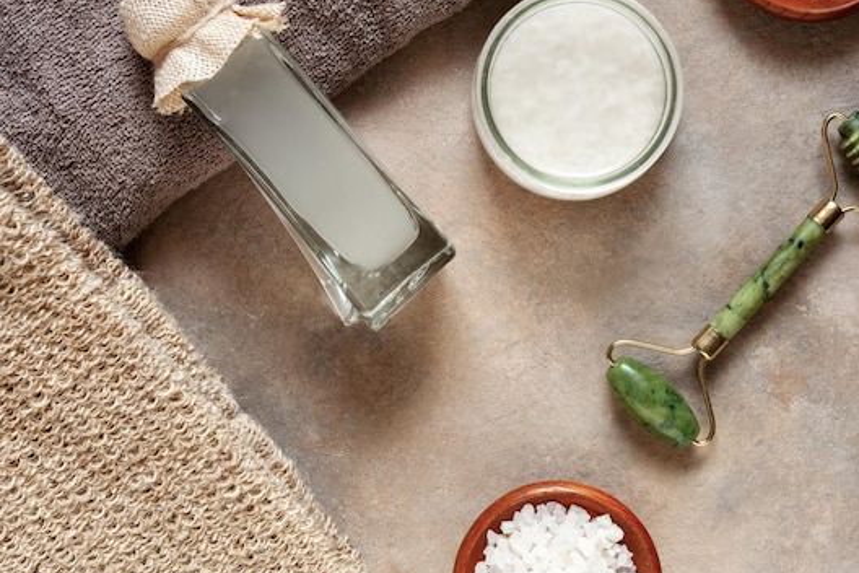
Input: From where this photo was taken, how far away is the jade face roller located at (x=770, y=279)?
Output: ~613 mm.
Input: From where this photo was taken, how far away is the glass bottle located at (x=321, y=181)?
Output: ~583 mm.
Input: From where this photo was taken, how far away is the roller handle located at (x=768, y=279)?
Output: ~614 mm.
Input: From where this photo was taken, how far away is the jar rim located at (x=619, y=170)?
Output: ~598 mm.
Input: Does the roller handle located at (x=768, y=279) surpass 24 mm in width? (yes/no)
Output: No.
